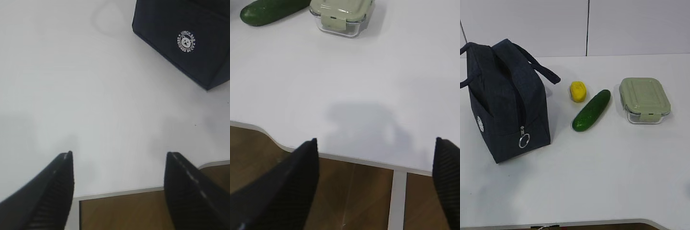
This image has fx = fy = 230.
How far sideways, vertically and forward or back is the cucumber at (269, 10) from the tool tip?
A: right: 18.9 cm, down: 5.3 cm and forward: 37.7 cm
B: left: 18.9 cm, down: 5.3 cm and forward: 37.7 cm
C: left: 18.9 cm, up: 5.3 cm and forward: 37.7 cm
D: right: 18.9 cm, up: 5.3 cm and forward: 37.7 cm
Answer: C: left: 18.9 cm, up: 5.3 cm and forward: 37.7 cm
